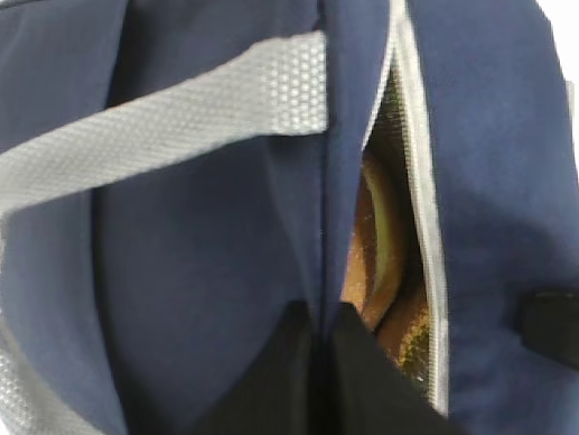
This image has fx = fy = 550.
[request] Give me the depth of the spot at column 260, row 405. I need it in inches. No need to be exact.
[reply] Around 3 inches.
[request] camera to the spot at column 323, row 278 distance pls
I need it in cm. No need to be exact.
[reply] Around 10 centimeters.
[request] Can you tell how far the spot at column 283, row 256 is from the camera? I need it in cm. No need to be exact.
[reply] Around 11 centimeters.
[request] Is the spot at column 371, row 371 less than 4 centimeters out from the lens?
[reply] No.
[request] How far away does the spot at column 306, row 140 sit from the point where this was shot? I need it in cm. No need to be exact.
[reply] Around 10 centimeters.
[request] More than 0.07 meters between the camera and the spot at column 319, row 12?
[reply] Yes.
